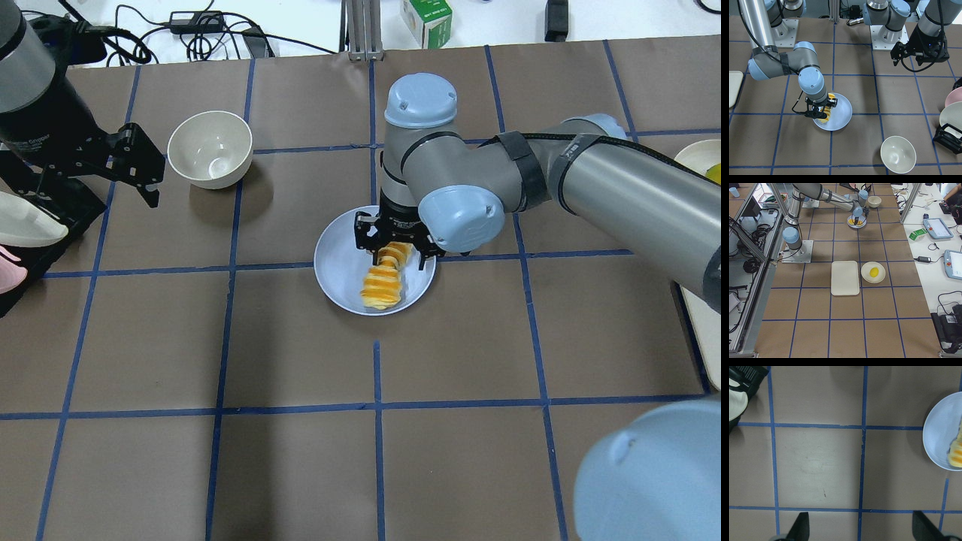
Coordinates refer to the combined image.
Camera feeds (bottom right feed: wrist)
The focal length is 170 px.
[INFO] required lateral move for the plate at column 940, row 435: right
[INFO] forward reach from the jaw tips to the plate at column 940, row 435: 11.8 inches
